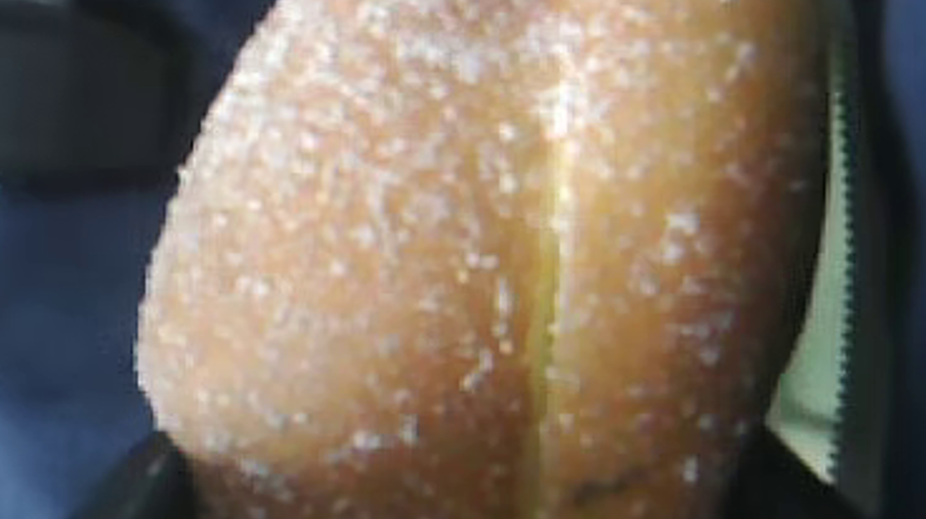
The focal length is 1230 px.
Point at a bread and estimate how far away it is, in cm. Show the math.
Pixel: (478, 279)
Endpoints: (176, 197), (775, 375)
Apparent span = √((775 − 176)² + (375 − 197)²) = 625 px
Actual span ≈ 5.5 cm
Depth = focal length × actual span ÷ apparent span = 1230 × 5.5 ÷ 625 = 10.8 cm
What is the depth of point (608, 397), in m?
0.098
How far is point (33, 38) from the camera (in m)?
0.190
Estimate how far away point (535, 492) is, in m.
0.102
